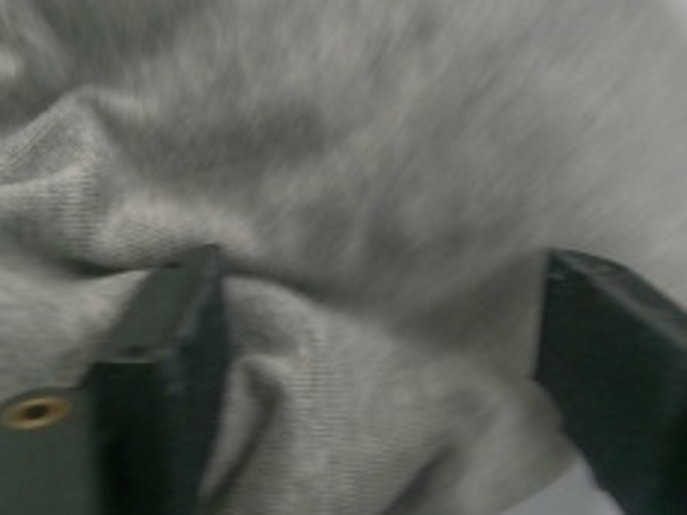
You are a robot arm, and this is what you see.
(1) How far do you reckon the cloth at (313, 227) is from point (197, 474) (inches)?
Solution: 2.3
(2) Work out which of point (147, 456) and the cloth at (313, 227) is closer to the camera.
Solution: point (147, 456)
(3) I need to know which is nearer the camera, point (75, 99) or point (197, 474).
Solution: point (197, 474)
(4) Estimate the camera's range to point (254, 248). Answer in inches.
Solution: 4.9
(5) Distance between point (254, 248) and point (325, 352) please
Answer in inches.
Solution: 1.0
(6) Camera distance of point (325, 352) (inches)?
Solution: 4.5
